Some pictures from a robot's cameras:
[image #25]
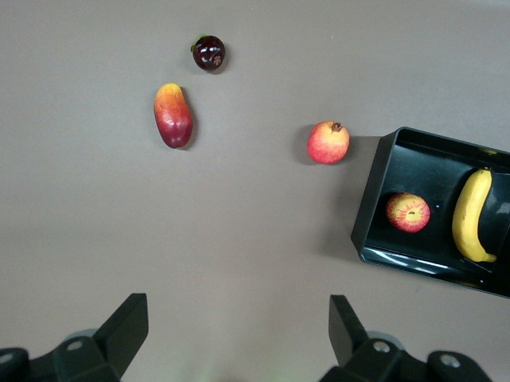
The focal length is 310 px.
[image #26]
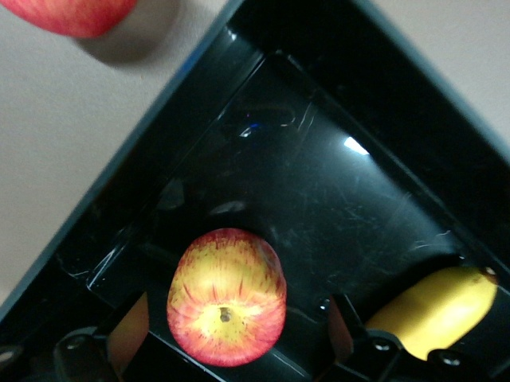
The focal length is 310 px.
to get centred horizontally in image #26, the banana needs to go left.
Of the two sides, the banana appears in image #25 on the right.
